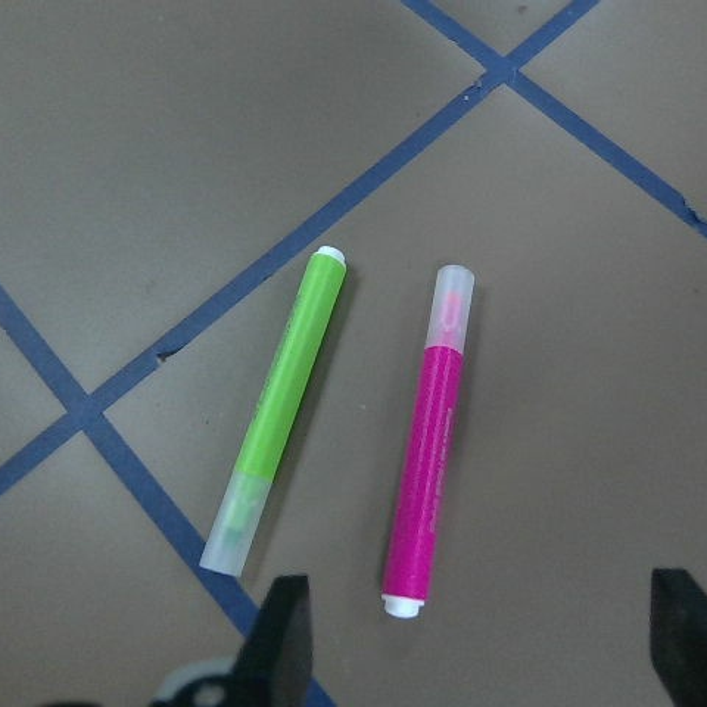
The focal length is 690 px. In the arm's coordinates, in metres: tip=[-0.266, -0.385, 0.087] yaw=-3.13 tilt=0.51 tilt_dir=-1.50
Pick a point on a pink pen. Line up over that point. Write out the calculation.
Pink pen: pixel (405, 582)
Going straight down, the gripper lands at: (472, 615)
Gap right in the picture ≈ -0.023 m
Gap up in the picture ≈ 0.011 m
Picture right, in the arm's axes = (cos(yaw), sin(yaw)) = (cos(-3.13), sin(-3.13)) = (-1.000, -0.012)
Picture up, in the arm's axes = (-sin(yaw), cos(yaw)) = (0.012, -1.000)
Move = gap right × picture right + gap up × picture up = -0.023 × (-1.000, -0.012) + 0.011 × (0.012, -1.000) = (0.023, -0.011) m
Target = tip + move = (-0.266, -0.385) + (0.023, -0.011) = (-0.243, -0.396) m
Distance to move = √(0.023² + (-0.011)²) = 0.025 m
Lined up already (within 0.02 m)? 0.025 ≥ 0.02, so no
